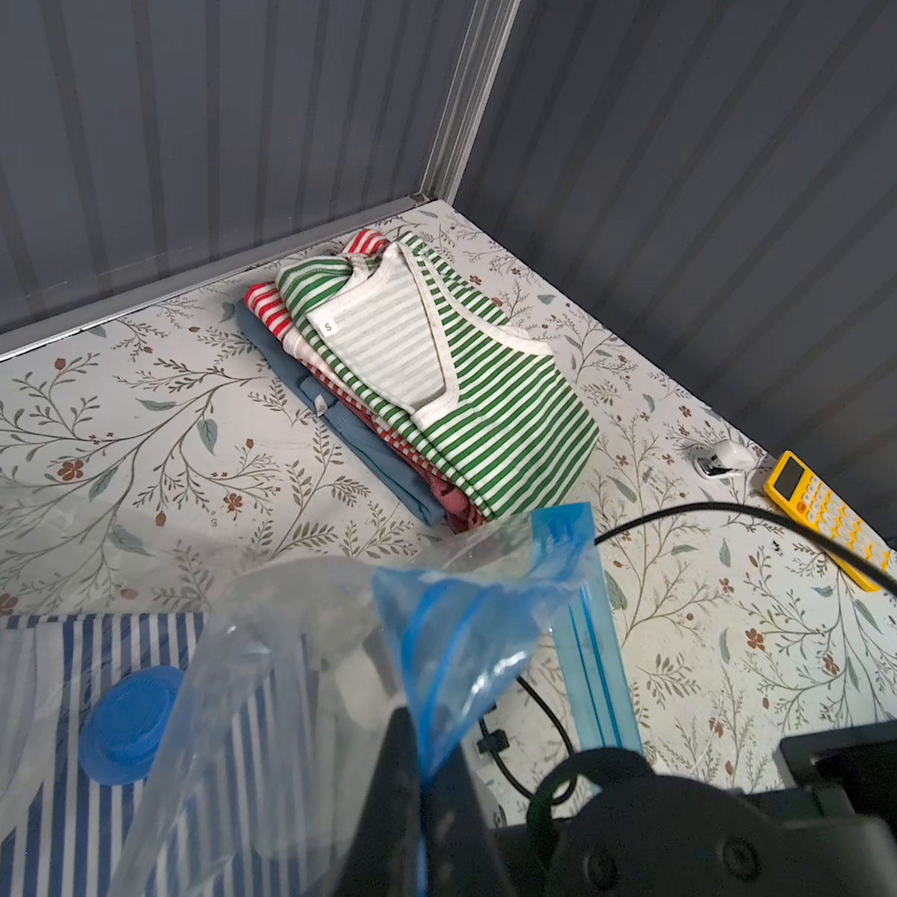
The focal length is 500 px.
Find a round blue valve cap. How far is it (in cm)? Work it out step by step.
Position in the image: (132, 723)
Edges: (91, 709), (163, 735)
Size in pixels = sqrt((163 - 91)^2 + (735 - 709)^2) = 77 px
Physical size ≈ 3.9 cm
Depth = focal length * physical size / size in pixels = 500 * 3.9 / 77 = 25.3 cm
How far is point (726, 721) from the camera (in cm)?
37.8
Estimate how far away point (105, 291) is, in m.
0.452
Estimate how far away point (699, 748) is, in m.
0.359
